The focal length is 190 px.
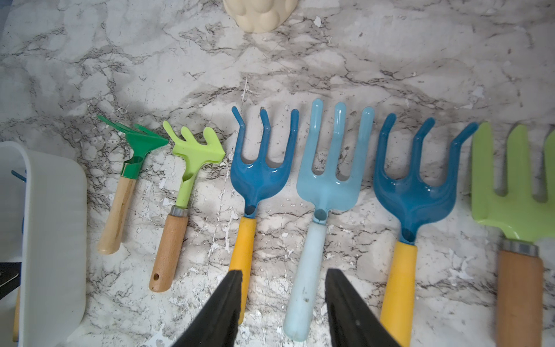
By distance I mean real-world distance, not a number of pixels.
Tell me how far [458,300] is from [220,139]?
282mm

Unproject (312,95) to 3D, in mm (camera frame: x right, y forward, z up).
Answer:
(40, 221, 82)

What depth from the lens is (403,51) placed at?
0.676ft

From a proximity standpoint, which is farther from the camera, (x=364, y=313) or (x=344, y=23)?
(x=344, y=23)

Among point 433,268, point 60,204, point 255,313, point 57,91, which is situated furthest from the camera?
point 57,91

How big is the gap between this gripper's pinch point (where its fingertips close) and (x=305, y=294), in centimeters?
10.4

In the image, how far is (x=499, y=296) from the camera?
0.160 m

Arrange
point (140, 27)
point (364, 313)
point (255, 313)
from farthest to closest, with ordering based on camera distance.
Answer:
point (140, 27)
point (255, 313)
point (364, 313)

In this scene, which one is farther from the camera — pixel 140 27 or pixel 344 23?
pixel 140 27

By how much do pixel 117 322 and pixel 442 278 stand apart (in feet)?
1.215

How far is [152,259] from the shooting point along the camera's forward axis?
0.802ft

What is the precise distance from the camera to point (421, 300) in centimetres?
18.0

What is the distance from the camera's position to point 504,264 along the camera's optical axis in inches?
6.30

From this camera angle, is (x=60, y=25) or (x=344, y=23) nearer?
(x=344, y=23)

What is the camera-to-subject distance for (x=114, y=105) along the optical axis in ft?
0.910

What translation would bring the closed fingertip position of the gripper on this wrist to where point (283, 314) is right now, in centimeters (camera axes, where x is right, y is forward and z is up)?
(0.5, 10.9, -8.8)

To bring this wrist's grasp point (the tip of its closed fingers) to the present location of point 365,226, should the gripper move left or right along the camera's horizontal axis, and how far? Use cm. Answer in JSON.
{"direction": "right", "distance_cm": 8.8}

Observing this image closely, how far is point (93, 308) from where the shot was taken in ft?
0.831

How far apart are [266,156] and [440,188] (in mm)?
173

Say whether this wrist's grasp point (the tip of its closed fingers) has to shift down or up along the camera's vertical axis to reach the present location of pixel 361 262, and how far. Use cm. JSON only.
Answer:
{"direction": "down", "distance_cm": 3.3}

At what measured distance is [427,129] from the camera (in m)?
0.179

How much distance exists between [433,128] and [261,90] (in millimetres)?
186

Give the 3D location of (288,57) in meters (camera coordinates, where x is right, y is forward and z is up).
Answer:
(0.012, 0.231, 0.127)

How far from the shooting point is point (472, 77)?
7.50 inches

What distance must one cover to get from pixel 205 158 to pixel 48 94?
29.9cm

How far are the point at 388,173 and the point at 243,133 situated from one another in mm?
163

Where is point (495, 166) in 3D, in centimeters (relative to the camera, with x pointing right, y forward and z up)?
(20.1, 17.9, 0.5)
